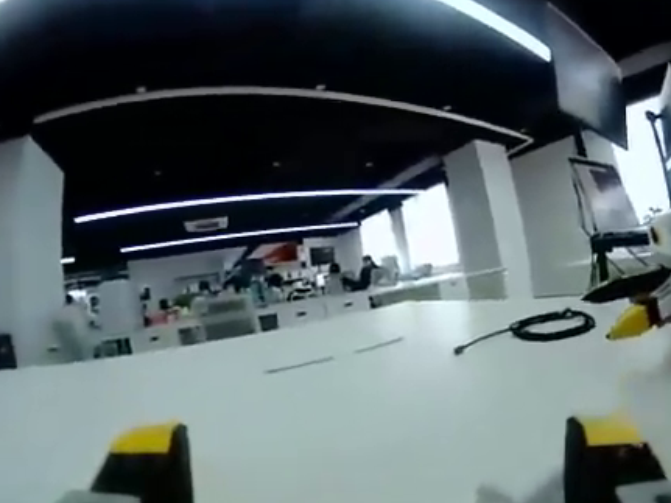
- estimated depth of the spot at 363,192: 5806mm
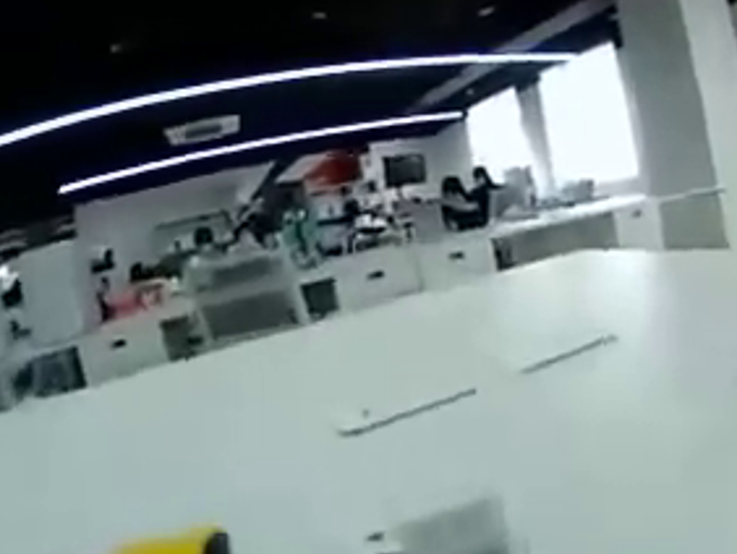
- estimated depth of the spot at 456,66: 5635mm
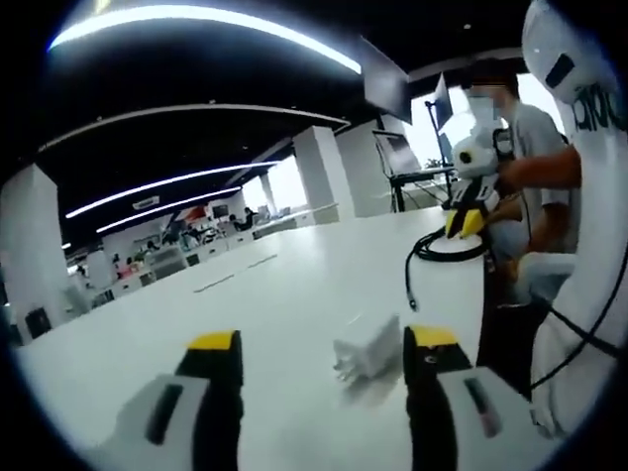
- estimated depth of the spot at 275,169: 5956mm
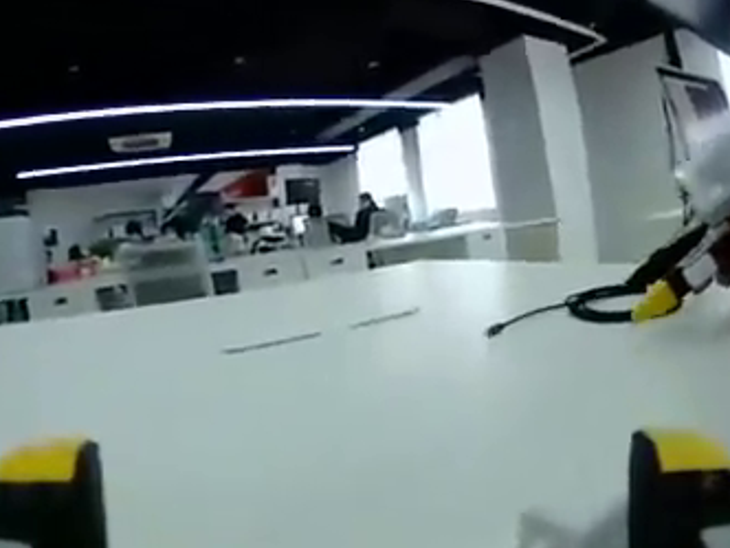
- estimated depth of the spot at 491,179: 5377mm
